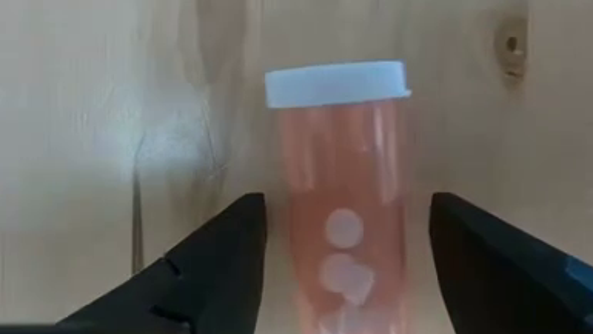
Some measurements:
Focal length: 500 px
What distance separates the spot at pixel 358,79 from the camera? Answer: Roughly 101 millimetres from the viewpoint.
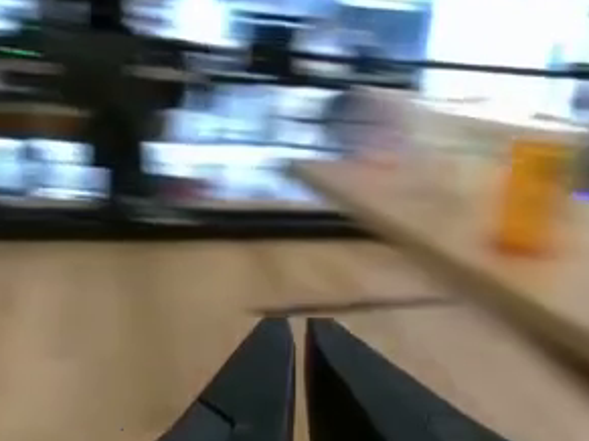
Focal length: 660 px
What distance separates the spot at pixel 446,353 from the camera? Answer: Roughly 527 millimetres from the viewpoint.
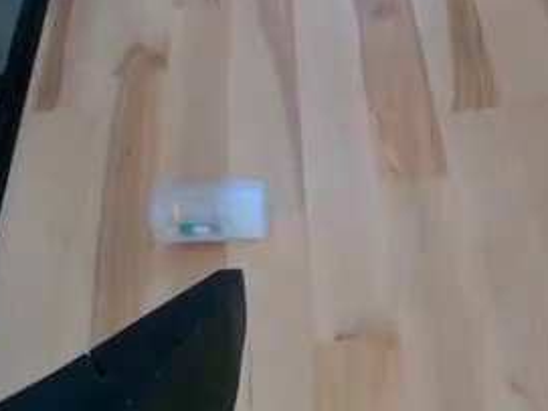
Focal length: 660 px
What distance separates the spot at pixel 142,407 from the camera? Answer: Roughly 67 millimetres from the viewpoint.
